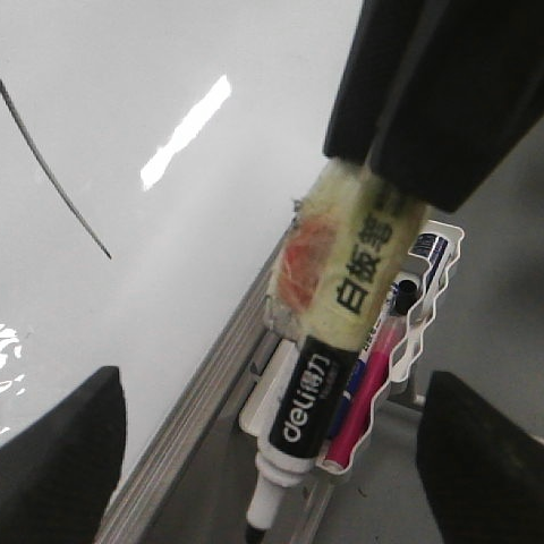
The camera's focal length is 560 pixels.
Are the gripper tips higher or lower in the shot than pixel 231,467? higher
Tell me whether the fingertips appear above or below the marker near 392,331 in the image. below
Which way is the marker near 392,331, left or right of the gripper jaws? right
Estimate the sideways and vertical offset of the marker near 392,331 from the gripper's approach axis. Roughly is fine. 10 cm right, then 15 cm down
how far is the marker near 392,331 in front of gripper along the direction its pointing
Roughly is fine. 30 cm
